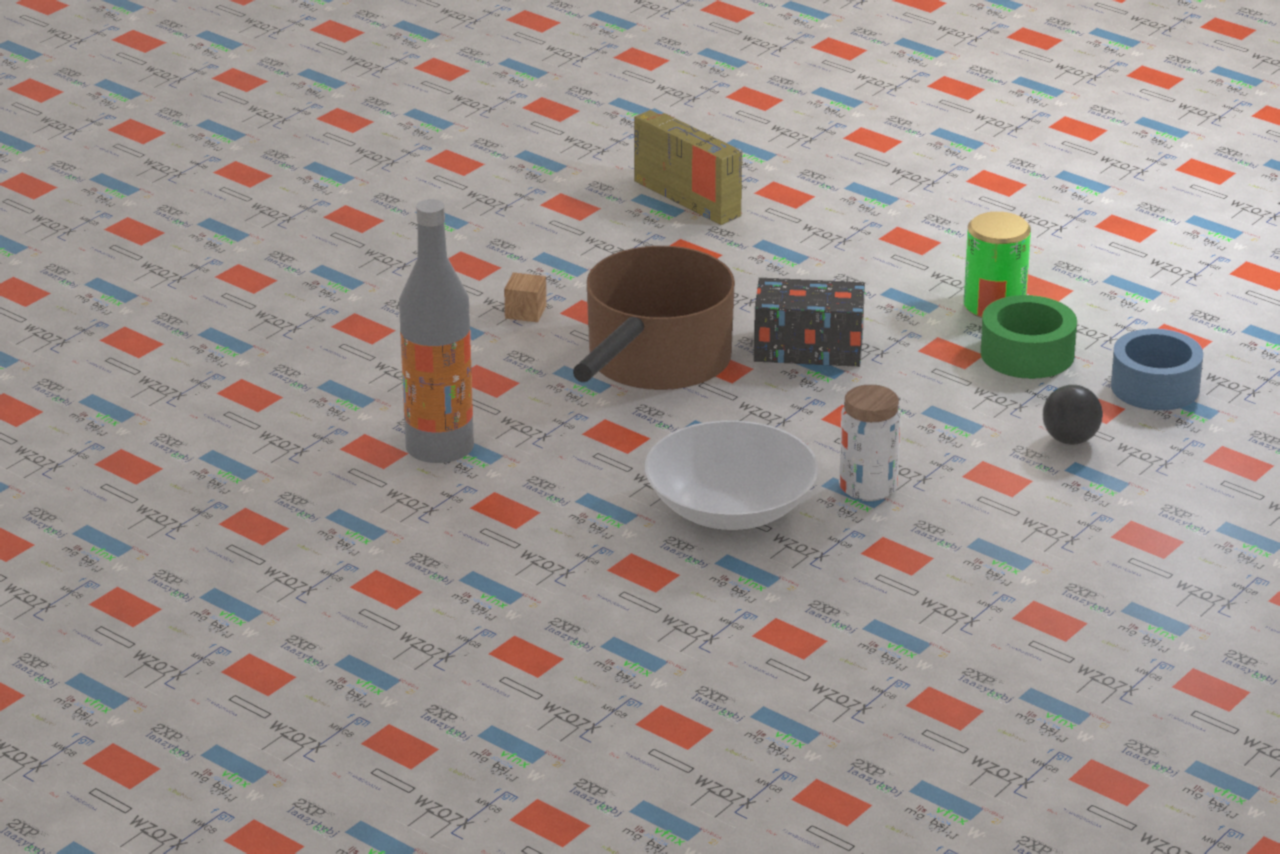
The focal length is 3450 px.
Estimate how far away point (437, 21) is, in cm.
475.1
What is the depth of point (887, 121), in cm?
449.3
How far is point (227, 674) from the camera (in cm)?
346.6
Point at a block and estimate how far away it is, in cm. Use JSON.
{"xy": [525, 297], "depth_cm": 404.2}
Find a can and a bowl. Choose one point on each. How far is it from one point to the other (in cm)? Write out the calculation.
Can: pixel (995, 259), depth ≈ 401.0 cm
Bowl: pixel (731, 473), depth ≈ 376.5 cm
Gap in the image plane ≈ 39.8 cm
Depth gap = 401.0 − 376.5 = 24.5 cm
Total distance = √(gap in the image plane² + depth gap²) = √(39.8² + 24.5²) = 46.7 cm
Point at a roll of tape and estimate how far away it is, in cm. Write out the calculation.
Position in the image: (1028, 336)
Edge pixels: (981, 334), (1075, 339)
Apparent size = √((1075 − 981)² + (339 − 334)²) = 94 px
Real size ≈ 10.7 cm
Distance = focal length × real size / apparent size = 3450 × 10.7 / 94 = 392.7 cm
